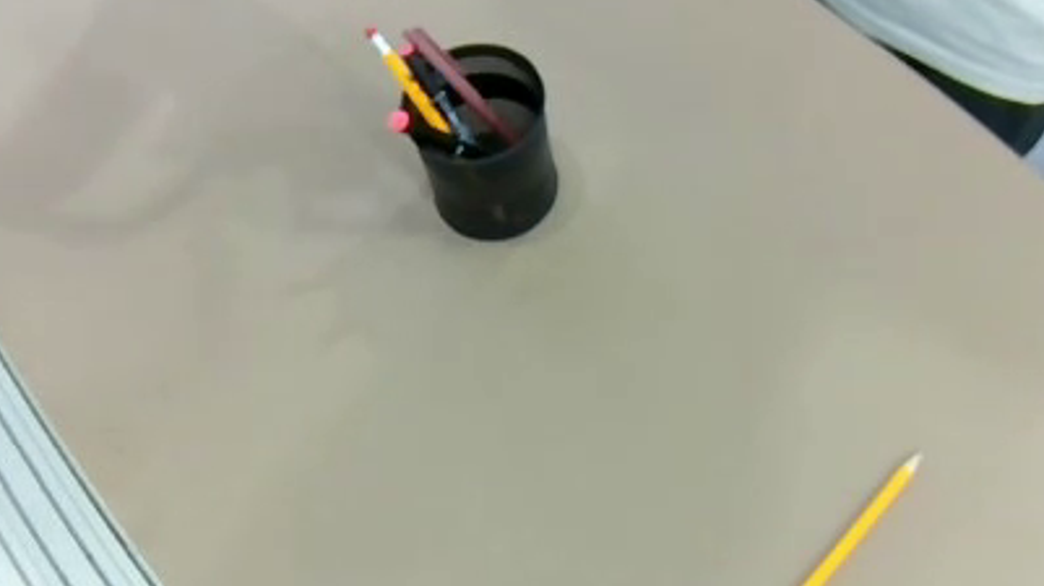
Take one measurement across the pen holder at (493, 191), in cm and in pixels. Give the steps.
Actual size ~ 12.1 cm
Opposite edges: (465, 45), (494, 238)
Apparent size = sqrt((494 - 465)**2 + (238 - 45)**2) = 195 px
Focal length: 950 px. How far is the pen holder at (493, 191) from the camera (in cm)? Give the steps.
Depth = focal length * actual size / apparent size = 950 * 12.1 / 195 = 58.9 cm
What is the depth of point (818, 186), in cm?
58.2
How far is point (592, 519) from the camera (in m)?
0.535
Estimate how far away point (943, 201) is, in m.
0.568
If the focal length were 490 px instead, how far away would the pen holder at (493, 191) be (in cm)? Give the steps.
Depth = focal length * actual size / apparent size = 490 * 12.1 / 195 = 30.4 cm
